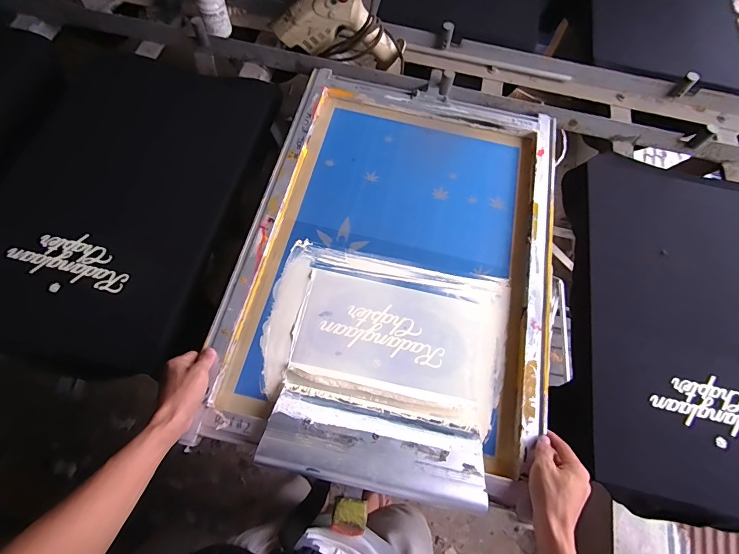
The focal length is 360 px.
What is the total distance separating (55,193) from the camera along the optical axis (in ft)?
3.727

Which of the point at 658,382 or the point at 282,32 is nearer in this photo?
the point at 658,382

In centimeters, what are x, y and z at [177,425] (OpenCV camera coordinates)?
(-24.8, 19.1, 46.5)

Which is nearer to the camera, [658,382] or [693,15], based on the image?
[658,382]

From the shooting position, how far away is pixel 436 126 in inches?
31.06

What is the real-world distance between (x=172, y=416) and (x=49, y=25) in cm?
109.3

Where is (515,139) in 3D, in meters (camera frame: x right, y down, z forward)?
(0.311, -0.292, 0.768)

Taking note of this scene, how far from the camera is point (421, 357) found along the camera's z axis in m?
0.596

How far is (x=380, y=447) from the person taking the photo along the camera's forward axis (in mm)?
500

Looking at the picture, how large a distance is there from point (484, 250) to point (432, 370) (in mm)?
246

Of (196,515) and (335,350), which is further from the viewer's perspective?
(196,515)

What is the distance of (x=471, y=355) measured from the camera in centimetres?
59.9

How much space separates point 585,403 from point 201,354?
0.622 meters

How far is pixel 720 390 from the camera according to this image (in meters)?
0.591

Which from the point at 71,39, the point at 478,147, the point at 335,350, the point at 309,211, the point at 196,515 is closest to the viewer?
the point at 335,350

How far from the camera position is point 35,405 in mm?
1295

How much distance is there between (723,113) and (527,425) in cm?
92.7

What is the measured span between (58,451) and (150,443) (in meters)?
1.220

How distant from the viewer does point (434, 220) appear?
27.34 inches

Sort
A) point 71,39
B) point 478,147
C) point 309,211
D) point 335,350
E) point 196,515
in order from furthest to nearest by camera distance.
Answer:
1. point 196,515
2. point 71,39
3. point 478,147
4. point 309,211
5. point 335,350

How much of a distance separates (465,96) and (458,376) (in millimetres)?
599

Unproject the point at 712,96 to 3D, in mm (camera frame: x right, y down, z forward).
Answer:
(798, -419, 839)

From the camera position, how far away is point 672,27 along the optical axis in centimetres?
101.5
